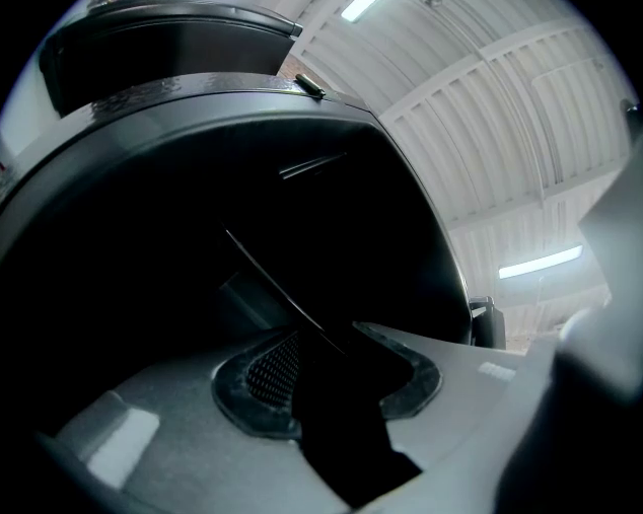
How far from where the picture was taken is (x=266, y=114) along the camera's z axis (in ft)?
0.135

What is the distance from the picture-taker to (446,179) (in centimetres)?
133.0

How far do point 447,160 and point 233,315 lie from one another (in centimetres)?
213.7

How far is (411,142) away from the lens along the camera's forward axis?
51.23 inches

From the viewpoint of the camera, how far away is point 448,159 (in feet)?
3.878

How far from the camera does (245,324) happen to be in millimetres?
279

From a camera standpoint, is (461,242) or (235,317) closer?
(235,317)

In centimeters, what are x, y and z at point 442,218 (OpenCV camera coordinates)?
(156.5, -48.9, 163.3)

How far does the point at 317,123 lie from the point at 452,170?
2.053m

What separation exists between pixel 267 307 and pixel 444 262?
0.326 meters

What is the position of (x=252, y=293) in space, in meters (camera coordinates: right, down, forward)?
(-0.145, 0.077, 0.300)

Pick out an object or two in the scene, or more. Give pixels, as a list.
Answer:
- shelf (268, 279)

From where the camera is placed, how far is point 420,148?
1.289 meters

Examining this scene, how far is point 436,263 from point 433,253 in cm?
1.4

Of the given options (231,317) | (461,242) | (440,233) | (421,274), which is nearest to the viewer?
(440,233)

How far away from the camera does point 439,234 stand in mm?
144

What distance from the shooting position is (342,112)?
0.074 metres
